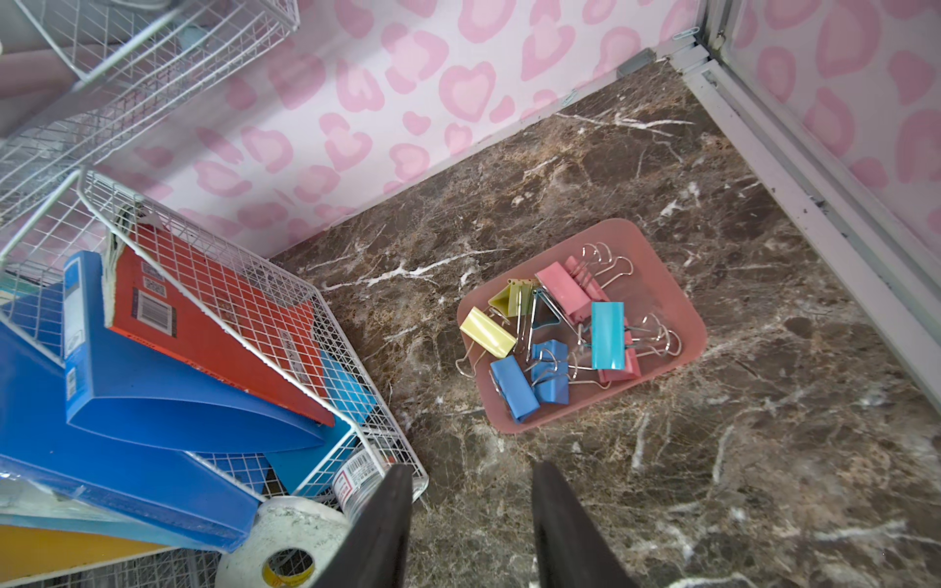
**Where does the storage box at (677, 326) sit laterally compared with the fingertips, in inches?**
Maybe 6.9 inches to the right.

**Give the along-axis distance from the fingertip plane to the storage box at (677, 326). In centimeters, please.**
Approximately 17.5 centimeters.

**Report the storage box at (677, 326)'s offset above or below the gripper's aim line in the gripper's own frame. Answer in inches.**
Move the gripper 2.3 inches down.

